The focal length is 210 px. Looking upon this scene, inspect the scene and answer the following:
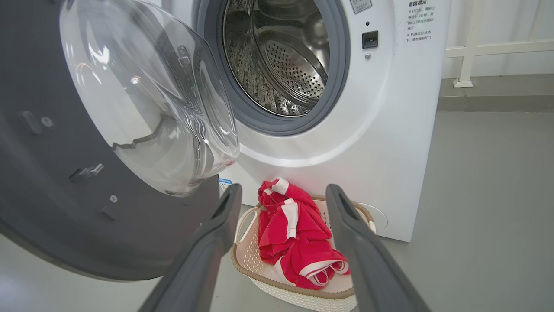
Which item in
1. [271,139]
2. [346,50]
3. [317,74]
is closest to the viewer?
[346,50]

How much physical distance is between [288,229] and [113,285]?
57.8 cm

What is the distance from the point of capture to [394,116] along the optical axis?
1.102 feet

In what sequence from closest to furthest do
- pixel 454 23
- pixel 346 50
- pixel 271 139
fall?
pixel 346 50 → pixel 271 139 → pixel 454 23

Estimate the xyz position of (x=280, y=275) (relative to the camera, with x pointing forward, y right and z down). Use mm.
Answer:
(433, 9, 249)

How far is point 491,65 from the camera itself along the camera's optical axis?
35.99 inches

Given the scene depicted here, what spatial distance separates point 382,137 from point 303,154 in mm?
179

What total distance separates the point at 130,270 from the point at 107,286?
0.630m

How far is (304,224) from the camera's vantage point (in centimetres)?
45.4

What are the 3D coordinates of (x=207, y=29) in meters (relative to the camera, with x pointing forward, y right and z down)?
(0.438, -0.142, -0.258)

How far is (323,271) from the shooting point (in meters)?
0.430

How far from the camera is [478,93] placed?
0.852 m

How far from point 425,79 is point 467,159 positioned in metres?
0.577

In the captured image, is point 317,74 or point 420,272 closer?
point 420,272

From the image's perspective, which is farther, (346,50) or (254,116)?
(254,116)

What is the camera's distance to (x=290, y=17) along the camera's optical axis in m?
0.629

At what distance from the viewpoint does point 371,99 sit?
0.354 m

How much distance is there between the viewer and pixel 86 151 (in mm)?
165

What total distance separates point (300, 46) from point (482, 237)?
69.6cm

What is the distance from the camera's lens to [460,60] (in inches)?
35.06

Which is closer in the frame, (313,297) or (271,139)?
(313,297)

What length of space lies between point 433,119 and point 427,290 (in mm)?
350

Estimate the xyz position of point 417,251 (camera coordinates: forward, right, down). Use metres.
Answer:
(0.484, 0.326, 0.227)
